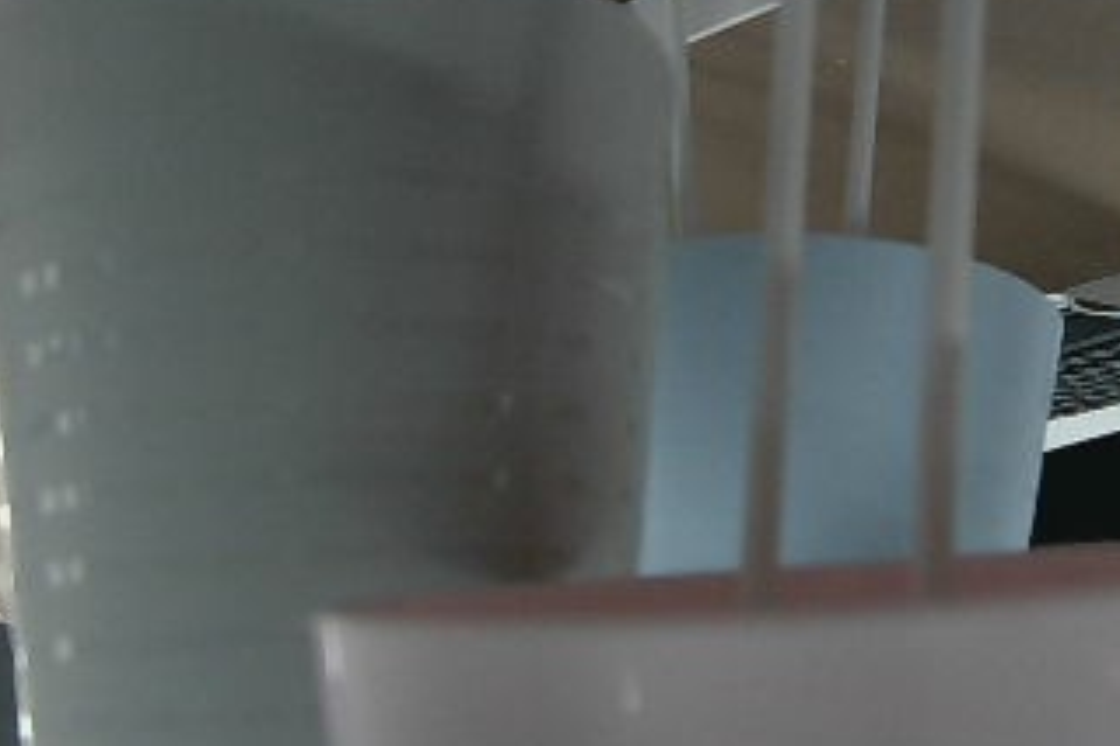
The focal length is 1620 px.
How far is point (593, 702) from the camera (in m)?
0.094
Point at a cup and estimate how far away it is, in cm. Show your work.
Location: (327, 187)
Edge pixels: (1, 438), (647, 382)
Apparent span = √((647 − 1)² + (438 − 382)²) = 648 px
True span ≈ 6.0 cm
Depth = focal length × true span ÷ apparent span = 1620 × 6.0 ÷ 648 = 15.0 cm
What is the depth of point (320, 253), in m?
0.138
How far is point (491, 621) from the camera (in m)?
0.098
